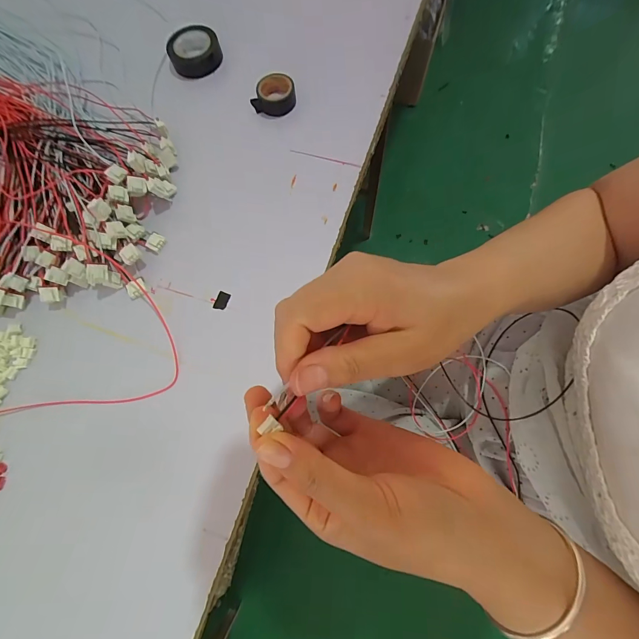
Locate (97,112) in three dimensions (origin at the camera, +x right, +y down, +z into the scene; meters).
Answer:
(-0.262, -0.244, 0.403)

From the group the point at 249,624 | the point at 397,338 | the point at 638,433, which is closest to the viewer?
the point at 397,338

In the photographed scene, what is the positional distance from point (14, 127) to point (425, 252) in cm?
113.5

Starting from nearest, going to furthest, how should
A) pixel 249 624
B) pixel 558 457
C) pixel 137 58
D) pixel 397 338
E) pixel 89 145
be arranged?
pixel 397 338 < pixel 558 457 < pixel 89 145 < pixel 137 58 < pixel 249 624

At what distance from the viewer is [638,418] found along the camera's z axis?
200 mm

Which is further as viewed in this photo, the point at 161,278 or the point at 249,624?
the point at 249,624

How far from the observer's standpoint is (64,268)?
12.39 inches

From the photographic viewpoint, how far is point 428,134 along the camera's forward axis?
1.470m

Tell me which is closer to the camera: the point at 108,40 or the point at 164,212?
the point at 164,212

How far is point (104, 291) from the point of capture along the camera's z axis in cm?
33.5

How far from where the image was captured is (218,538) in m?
0.269

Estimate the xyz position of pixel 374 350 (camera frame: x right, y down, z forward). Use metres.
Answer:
(0.028, 0.016, 0.174)

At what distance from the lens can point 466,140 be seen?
1.536 meters

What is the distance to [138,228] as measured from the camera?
1.128 feet

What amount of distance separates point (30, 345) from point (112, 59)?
1.206 ft

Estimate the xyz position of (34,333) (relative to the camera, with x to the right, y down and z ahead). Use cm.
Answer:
(-27.2, 1.3, 32.6)

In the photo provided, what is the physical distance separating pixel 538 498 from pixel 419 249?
3.305ft

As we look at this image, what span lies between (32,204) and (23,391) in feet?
0.596

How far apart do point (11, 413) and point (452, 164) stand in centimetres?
177.2

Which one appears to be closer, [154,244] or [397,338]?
[397,338]

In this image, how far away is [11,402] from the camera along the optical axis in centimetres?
30.5

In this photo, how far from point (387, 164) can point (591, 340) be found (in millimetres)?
1450

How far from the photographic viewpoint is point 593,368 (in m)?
0.229
